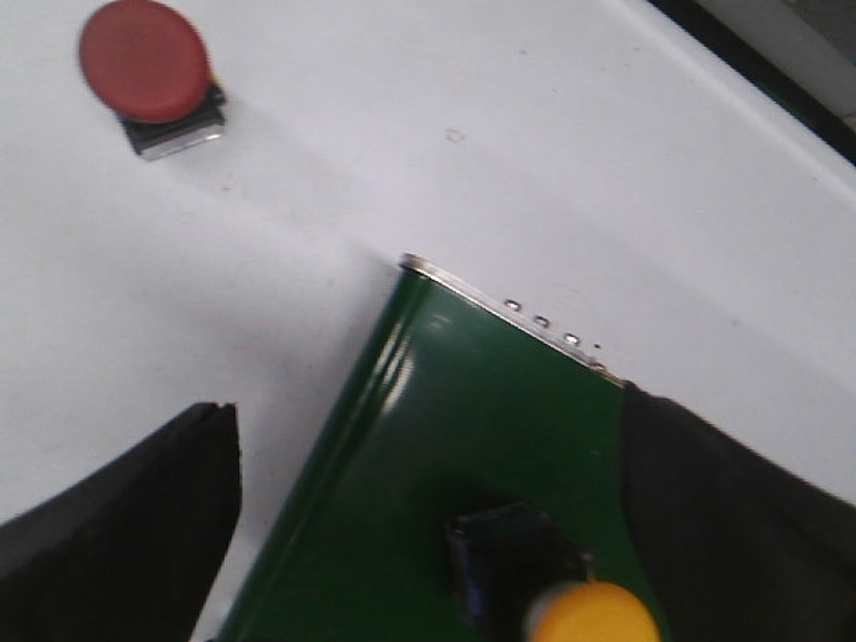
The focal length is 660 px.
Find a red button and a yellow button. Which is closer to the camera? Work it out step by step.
Red button: pixel (143, 60), depth ≈ 20.9 cm
Yellow button: pixel (598, 611), depth ≈ 18.3 cm
Compare the depths: 18.3 < 20.9
Closer: yellow button
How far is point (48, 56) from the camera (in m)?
0.268
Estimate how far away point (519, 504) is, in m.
0.249
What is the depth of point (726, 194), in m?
0.362
